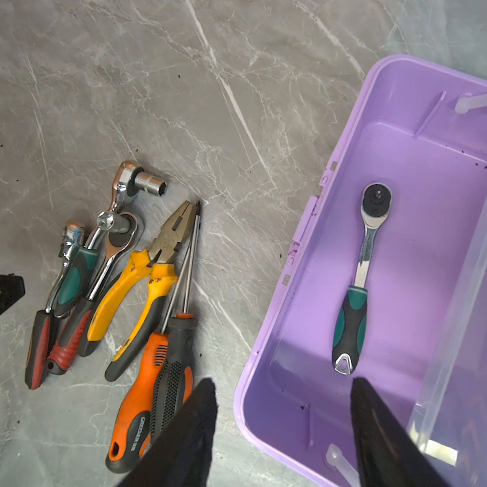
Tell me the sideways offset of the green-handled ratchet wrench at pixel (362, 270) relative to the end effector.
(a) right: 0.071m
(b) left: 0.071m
(a)

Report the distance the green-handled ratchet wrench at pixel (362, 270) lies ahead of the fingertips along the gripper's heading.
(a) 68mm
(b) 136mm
(b)

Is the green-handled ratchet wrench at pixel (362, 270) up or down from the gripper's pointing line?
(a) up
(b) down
(b)

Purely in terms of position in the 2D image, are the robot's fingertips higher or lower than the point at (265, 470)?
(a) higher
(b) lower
(a)

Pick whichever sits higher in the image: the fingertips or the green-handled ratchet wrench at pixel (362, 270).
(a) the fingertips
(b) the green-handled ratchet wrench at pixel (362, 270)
(b)

